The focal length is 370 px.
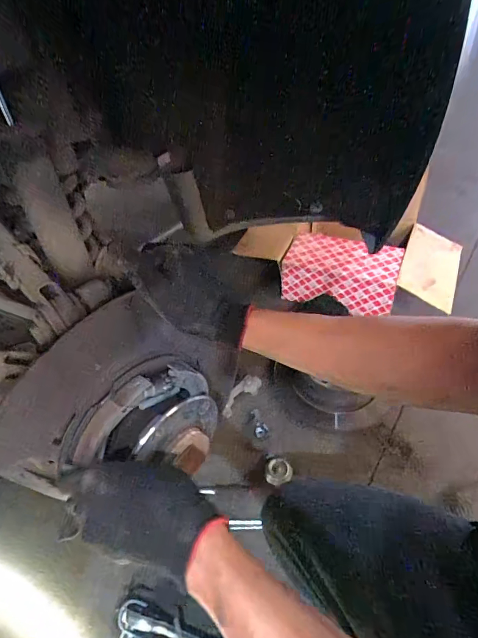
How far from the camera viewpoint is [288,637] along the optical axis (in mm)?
231

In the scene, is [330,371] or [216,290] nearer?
[330,371]

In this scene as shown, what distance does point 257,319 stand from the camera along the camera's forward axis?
1.159 feet

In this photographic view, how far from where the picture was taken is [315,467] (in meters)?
0.787

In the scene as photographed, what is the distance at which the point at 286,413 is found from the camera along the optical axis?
83.6cm

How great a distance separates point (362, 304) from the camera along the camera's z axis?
40.00 inches

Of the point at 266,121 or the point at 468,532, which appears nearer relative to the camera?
the point at 266,121

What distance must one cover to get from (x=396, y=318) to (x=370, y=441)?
0.518 metres

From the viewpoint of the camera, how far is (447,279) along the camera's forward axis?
97.2 centimetres

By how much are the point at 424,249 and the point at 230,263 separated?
535 millimetres

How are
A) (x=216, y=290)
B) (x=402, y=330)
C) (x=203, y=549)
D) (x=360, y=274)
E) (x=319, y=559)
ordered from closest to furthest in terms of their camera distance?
(x=203, y=549)
(x=402, y=330)
(x=319, y=559)
(x=360, y=274)
(x=216, y=290)

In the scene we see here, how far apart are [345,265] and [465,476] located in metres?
0.553

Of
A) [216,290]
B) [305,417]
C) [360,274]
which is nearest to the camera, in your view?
[305,417]

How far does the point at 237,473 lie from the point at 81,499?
52.1cm

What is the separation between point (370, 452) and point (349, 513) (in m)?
0.304

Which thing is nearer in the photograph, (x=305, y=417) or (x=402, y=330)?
(x=402, y=330)

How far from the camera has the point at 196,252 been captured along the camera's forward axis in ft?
3.443

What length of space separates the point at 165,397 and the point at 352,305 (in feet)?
2.461

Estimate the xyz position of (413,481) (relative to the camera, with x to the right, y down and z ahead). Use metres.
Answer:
(0.355, 0.330, 0.752)

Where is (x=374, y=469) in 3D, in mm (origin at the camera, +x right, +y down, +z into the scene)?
(279, 311, 764)

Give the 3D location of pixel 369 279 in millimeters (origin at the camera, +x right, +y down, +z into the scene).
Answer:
(339, -104, 962)

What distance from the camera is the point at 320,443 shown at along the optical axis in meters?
0.796

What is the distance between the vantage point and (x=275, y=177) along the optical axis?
49.2cm
